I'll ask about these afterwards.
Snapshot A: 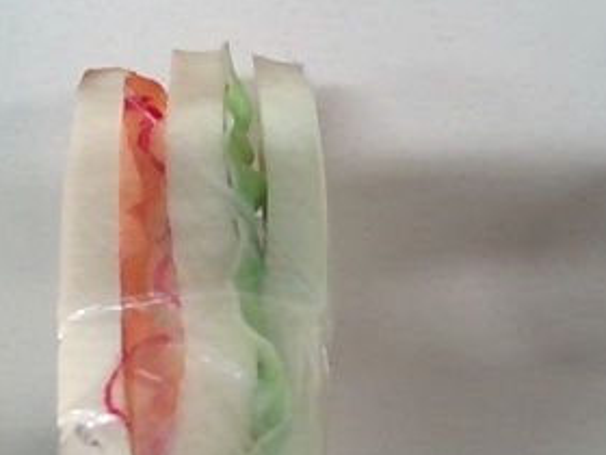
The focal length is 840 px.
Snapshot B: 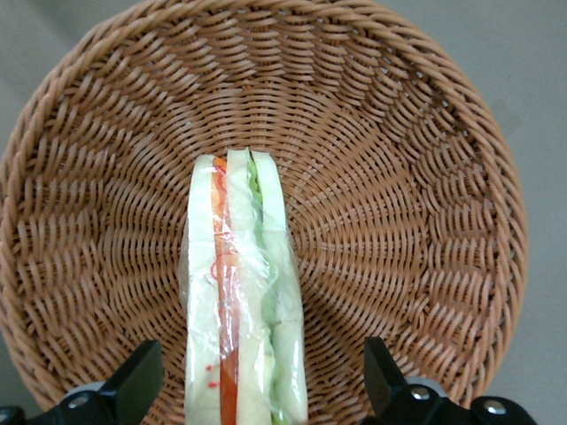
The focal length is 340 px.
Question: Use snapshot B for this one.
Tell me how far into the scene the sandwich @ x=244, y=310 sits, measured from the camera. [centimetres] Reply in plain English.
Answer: Depth: 14.1cm.

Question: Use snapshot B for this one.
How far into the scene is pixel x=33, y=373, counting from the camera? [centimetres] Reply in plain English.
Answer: Around 19.0cm.

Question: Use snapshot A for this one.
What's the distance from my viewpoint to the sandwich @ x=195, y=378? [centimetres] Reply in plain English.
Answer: Approximately 11.6cm.

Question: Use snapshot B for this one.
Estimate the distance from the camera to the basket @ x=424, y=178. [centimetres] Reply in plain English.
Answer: 22.0cm.

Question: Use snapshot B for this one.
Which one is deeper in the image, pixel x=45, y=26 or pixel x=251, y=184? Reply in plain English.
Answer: Pixel x=45, y=26 sits farther back.

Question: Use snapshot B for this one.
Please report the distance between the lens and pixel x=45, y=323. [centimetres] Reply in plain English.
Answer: Looks like 19.9cm.

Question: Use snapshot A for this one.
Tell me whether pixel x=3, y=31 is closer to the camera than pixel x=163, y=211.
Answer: No.

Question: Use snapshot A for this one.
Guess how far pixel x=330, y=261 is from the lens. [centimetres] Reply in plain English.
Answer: Somewhere near 23.1cm.

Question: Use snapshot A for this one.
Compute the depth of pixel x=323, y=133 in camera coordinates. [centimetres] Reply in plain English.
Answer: 22.3cm.

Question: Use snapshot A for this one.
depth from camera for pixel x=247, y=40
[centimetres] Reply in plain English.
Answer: Approximately 21.8cm.

